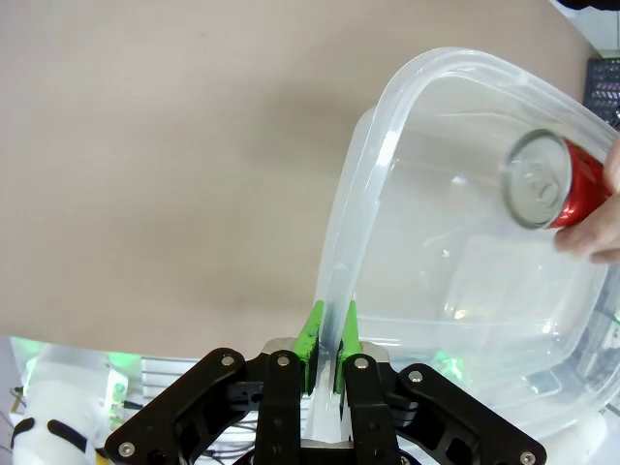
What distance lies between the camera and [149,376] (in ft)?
1.651

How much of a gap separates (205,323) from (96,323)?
124 millimetres

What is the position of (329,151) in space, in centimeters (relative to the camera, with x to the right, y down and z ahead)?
(2.0, -8.7, 34.8)

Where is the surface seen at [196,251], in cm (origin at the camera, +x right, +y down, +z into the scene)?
(-11.3, 1.4, 33.8)

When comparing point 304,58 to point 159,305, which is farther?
point 159,305

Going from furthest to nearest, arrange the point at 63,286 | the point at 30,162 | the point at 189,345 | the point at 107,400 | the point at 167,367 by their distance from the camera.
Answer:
the point at 167,367, the point at 107,400, the point at 189,345, the point at 63,286, the point at 30,162

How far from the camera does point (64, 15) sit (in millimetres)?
221

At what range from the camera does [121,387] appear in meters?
0.472

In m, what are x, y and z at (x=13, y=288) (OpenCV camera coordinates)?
(-0.322, 0.055, 0.280)

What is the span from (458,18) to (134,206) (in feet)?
1.383

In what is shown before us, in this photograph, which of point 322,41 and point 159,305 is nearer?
point 322,41

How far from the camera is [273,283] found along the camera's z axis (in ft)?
1.230

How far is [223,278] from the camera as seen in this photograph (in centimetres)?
35.5

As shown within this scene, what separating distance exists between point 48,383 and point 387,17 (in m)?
0.627

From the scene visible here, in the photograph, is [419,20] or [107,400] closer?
[419,20]

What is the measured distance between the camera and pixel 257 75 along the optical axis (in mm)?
302

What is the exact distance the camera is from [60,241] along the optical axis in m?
0.288

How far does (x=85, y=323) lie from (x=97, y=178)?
0.521ft

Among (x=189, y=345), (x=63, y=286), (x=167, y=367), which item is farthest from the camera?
(x=167, y=367)

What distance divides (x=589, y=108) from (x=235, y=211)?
0.595 meters

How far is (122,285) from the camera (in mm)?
323

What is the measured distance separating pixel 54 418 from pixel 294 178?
41.6 cm

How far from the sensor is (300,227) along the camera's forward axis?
0.364 meters
